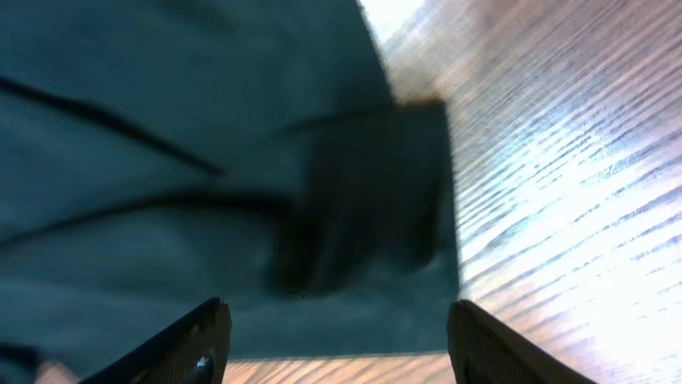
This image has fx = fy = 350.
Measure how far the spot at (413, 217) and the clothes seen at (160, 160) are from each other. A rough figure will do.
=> 13 centimetres or so.
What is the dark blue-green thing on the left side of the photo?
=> It is a piece of folded, creased fabric, possibly a garment.
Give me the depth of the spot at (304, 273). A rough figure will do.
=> 18 centimetres.
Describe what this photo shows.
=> A dark blue-green piece of folded fabric lies on a shiny wooden surface. Two black gripper fingers reach in from the bottom edge, and bright light reflects off the surface on the right.
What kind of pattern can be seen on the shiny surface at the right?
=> Streaky wood grain
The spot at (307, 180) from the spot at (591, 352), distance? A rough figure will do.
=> Close to 17 centimetres.
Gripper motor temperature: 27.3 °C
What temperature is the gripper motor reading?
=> 27.3 °C
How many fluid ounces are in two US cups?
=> Two US cups hold 16 US fluid ounces.
